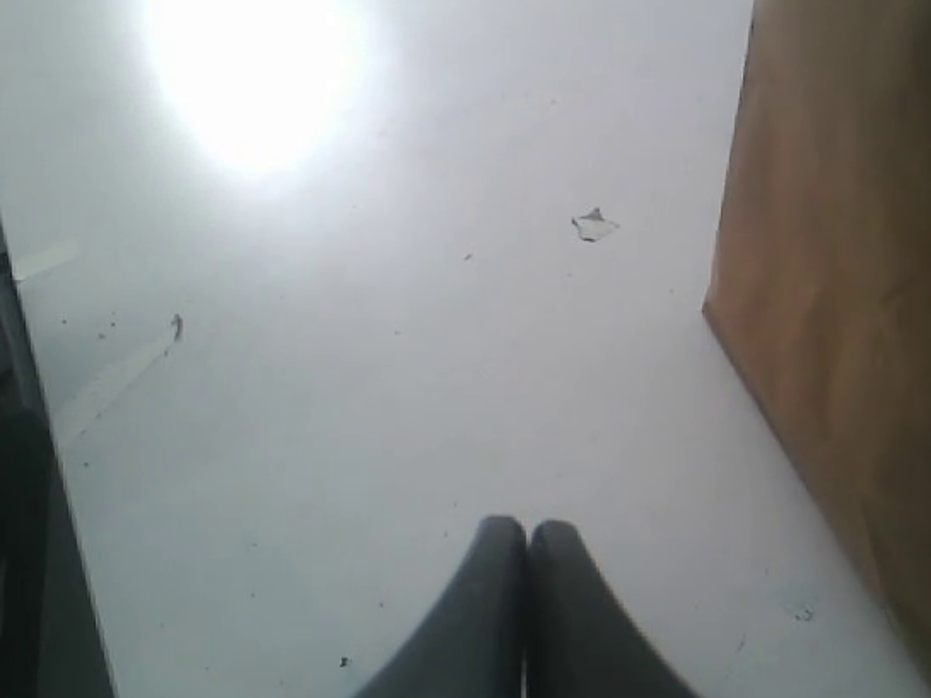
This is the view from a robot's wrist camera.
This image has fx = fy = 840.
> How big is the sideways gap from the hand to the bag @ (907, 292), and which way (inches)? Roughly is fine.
right 4 in
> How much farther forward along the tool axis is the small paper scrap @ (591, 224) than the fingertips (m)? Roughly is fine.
roughly 0.34 m
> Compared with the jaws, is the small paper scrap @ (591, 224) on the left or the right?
right
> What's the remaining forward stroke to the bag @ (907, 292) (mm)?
roughly 110 mm
